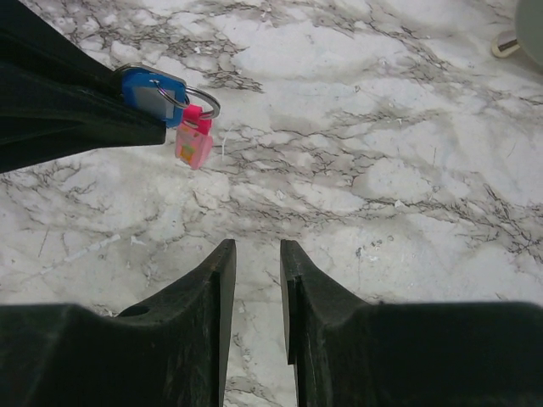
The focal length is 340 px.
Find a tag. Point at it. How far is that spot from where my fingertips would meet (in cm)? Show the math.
Where the fingertips would meet: at (257, 246), depth ≈ 14.9 cm
Tag: at (144, 82), depth ≈ 11.4 cm
Forward = object depth − fingertip depth = 11.4 − 14.9 = -3.5 cm
Right of the fingertips ≈ -3.7 cm
Down from the fingertips ≈ -6.0 cm
Total distance = √(forward² + right² + down²) = √((-3.5)² + (-3.7)² + (-6.0)²) = 7.9 cm
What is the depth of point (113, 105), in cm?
12.1
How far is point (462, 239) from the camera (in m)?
0.339
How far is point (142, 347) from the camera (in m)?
0.048
